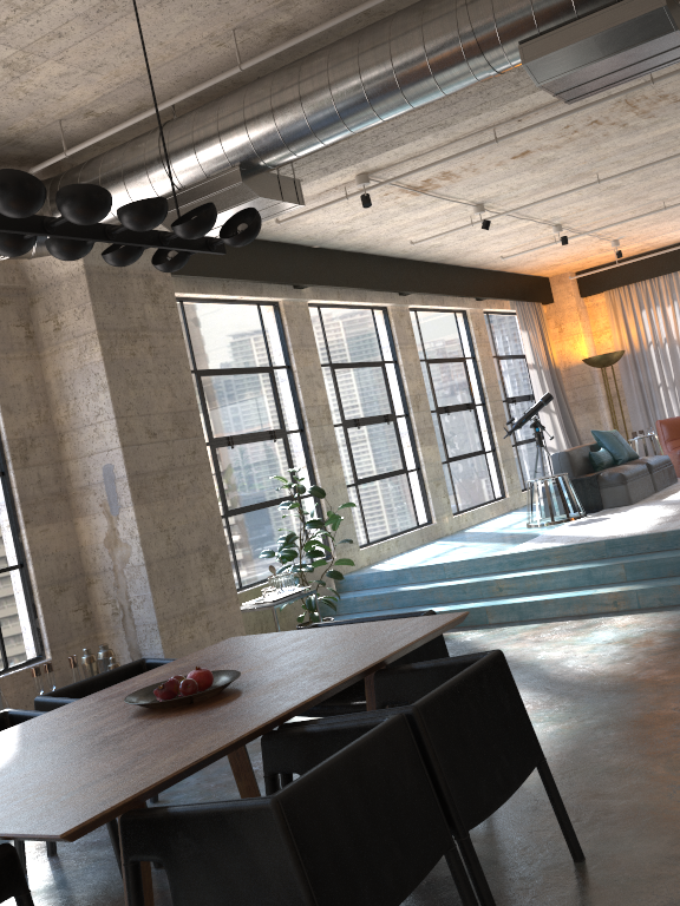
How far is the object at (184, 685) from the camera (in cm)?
386.3
